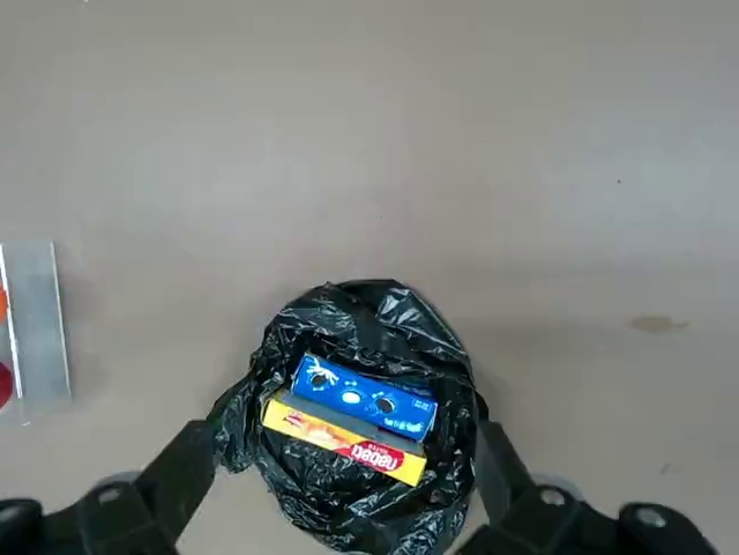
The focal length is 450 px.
how far is it the spot at pixel 555,324 to the spot at pixel 155,156
Measure in mm. 572
Need depth of the spot at pixel 555,324 from the camera. Measure in mm. 590
Any idea how far the spot at pixel 380,30 is from the spot at pixel 191,214? Measure in mm. 337
800 millimetres: is the spot at pixel 191,214 farther than that from the camera? Write 1 for yes and 0 for no. 0
From the camera, how far is the spot at pixel 606,412? Measure in mm. 603
what is distance of the spot at pixel 450,290 to the camera
Measure in mm. 590
Now find how far the spot at pixel 644,109 is from the spot at pixel 450,290. Measure in mm. 326
